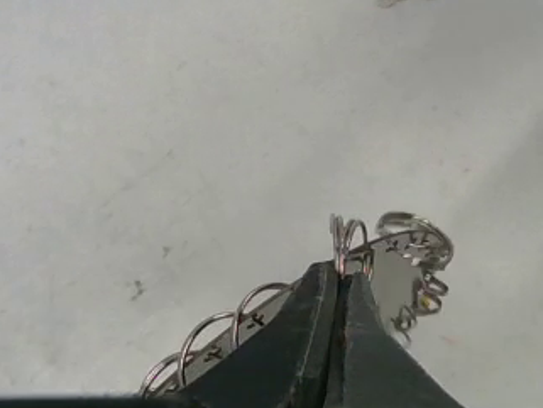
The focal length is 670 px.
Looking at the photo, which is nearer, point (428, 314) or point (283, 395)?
point (283, 395)

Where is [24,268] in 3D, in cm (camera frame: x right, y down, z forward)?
(-12.9, 3.4, 36.9)

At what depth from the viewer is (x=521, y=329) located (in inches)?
15.30

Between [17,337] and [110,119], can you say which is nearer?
[17,337]

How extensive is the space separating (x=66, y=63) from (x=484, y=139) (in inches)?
10.47

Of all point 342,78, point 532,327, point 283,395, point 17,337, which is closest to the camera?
point 283,395

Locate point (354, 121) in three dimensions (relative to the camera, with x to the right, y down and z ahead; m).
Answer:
(0.054, -0.053, 0.423)

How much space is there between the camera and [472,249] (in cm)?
40.2

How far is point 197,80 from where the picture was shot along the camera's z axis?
1.381 feet

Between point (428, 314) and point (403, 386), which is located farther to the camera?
point (428, 314)

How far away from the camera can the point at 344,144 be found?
0.416 meters

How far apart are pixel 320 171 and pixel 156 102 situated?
107 millimetres

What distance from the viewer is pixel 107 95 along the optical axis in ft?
1.346

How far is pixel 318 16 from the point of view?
1.469ft

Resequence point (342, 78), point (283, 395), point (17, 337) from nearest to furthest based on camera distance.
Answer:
point (283, 395) → point (17, 337) → point (342, 78)

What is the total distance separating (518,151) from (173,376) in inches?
10.26

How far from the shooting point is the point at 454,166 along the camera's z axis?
0.420 metres

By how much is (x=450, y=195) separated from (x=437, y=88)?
77 millimetres

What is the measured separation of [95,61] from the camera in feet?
1.369

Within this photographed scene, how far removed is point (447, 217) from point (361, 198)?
0.056 meters

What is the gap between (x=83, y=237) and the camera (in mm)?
379

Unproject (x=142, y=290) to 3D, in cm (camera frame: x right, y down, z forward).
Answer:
(-6.8, 4.7, 37.2)

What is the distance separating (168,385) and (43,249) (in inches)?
3.92
